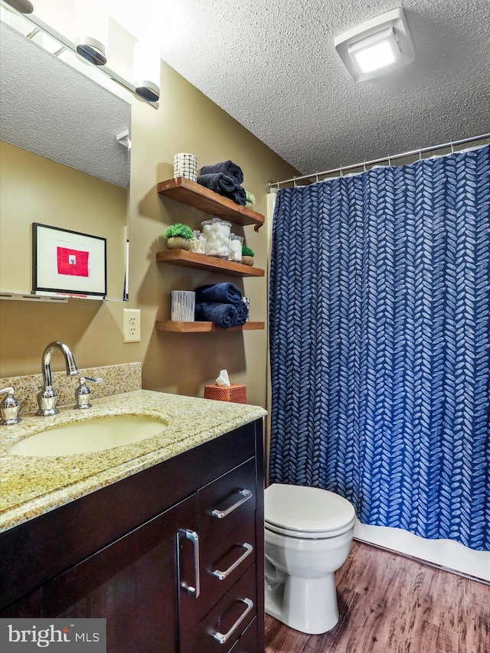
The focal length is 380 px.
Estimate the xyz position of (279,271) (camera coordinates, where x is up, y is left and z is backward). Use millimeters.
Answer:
(326, -202, -2242)

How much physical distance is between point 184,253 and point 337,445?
51.9 inches

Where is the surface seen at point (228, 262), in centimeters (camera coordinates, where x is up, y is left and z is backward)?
(28, 7, -169)

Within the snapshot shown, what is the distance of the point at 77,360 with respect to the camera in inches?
48.4

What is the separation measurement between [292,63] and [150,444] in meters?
1.59

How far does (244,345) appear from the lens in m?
2.09

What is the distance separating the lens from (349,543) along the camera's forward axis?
1.51 metres

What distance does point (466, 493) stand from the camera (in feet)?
5.72

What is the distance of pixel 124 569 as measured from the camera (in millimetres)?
706

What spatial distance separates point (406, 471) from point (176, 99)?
6.67 ft

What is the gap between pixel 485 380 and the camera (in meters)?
1.71

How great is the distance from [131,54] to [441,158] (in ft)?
4.65

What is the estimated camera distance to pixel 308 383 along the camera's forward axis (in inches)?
83.9

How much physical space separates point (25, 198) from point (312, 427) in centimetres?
172

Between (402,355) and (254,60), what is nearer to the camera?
(254,60)

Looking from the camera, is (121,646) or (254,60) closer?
(121,646)

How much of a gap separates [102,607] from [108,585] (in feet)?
0.11

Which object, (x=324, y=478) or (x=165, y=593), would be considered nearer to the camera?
(x=165, y=593)

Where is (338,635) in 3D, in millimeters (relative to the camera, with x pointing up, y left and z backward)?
(-1188, -360, -1456)

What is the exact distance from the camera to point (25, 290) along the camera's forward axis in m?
1.05

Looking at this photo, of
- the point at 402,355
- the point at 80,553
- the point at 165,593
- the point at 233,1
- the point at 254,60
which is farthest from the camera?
the point at 402,355

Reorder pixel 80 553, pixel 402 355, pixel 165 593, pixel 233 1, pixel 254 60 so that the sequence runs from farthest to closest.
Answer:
pixel 402 355
pixel 254 60
pixel 233 1
pixel 165 593
pixel 80 553

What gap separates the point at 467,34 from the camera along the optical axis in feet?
4.65
